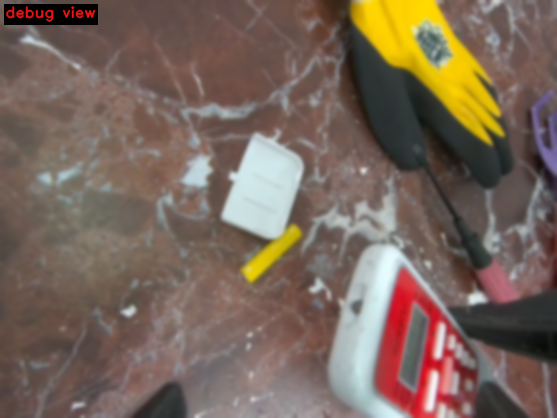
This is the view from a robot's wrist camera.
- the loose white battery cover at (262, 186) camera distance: 0.221 meters.
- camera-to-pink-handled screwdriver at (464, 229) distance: 0.284 meters.
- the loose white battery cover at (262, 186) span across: 0.042 meters.
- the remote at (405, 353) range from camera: 0.126 meters.
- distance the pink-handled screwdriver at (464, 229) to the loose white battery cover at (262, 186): 0.167 meters.
